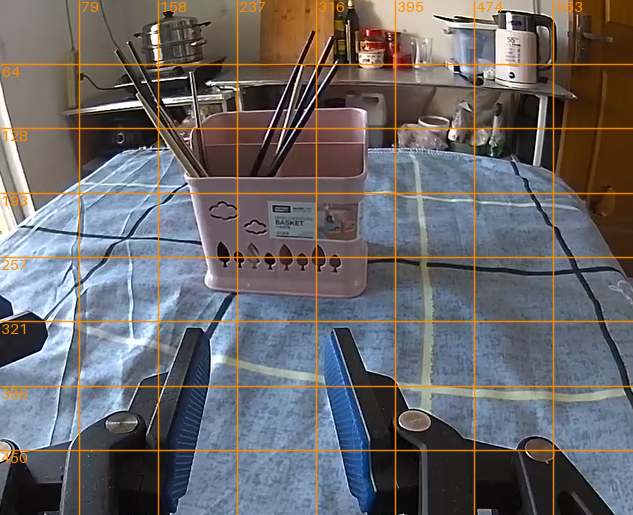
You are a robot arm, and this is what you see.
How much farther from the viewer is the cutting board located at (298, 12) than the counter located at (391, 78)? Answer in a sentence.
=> That's about 0.21 meters.
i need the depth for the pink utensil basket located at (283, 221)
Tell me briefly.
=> Approximately 0.34 meters.
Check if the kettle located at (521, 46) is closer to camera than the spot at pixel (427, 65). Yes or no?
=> yes
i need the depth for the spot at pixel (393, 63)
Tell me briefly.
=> 1.47 meters, roughly.
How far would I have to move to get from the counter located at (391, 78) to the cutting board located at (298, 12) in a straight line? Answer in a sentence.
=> It's about 0.53 meters.
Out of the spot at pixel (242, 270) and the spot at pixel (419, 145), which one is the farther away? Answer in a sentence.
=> The spot at pixel (419, 145) is the farther one.
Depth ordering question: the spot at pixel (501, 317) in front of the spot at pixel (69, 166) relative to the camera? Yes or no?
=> yes
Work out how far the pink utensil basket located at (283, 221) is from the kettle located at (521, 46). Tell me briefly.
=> Roughly 1.14 meters in a straight line.
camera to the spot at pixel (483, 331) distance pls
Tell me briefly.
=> Approximately 0.31 meters.
